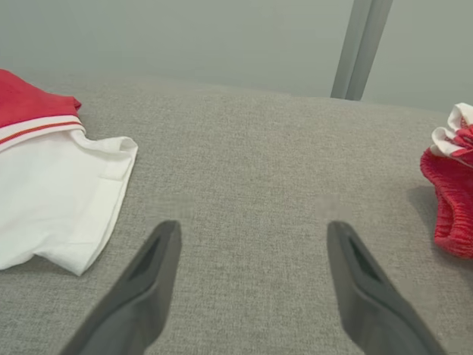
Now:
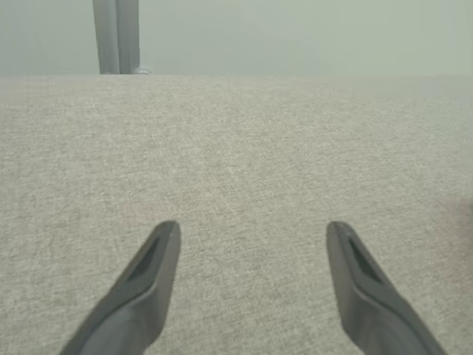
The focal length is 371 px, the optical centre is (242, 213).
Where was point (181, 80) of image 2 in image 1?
[434, 115]
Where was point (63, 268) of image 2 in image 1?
[399, 213]
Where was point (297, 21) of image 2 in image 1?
out of view
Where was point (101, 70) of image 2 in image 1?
[331, 97]
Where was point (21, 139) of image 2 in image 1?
[345, 136]
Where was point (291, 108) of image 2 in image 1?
out of view
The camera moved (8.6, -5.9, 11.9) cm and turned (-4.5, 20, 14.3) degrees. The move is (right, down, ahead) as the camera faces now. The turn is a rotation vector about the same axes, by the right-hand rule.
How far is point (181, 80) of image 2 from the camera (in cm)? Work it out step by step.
Same point in image 1: (434, 115)
Lens distortion: small
Corrected for the turn = (434, 115) rotated by (4.5, -20, -14.3) degrees = (264, 68)
Disparity in x = 264 − 181 = 83 px
Pixels from centre = 264 − 242 = 22 px
Depth = (focal length × move right − pixels from centre × move ahead) ÷ disparity = (371 × 8.6 − 22 × 11.9) ÷ 83 = (3190.6 − 261.8) ÷ 83 = 2928.8 ÷ 83 = 35.3 cm
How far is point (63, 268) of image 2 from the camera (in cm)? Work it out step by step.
Same point in image 1: (399, 213)
Lens distortion: small
Corrected for the turn = (399, 213) rotated by (4.5, -20, -14.3) degrees = (255, 164)
Disparity in x = 255 − 63 = 192 px
Pixels from centre = 255 − 242 = 13 px
Depth = (focal length × move right − pixels from centre × move ahead) ÷ disparity = (371 × 8.6 − 13 × 11.9) ÷ 192 = (3190.6 − 154.7) ÷ 192 = 3035.9 ÷ 192 = 15.8 cm
